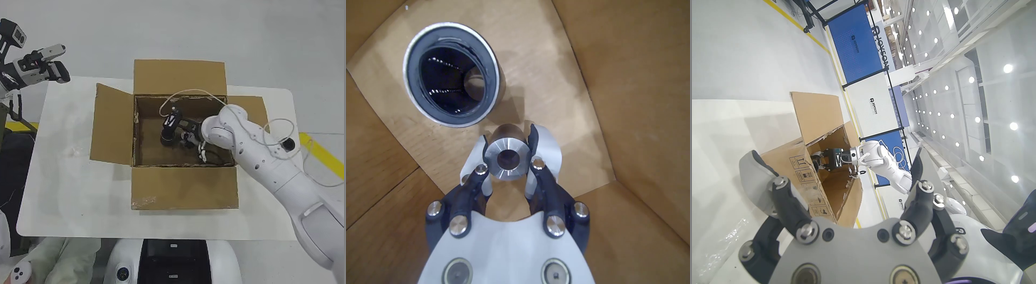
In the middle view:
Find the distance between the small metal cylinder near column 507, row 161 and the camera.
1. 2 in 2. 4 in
2.
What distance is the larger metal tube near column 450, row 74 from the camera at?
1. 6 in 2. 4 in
2.
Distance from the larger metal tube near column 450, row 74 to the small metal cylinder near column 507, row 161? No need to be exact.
3 in
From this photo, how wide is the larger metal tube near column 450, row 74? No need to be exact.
2 in
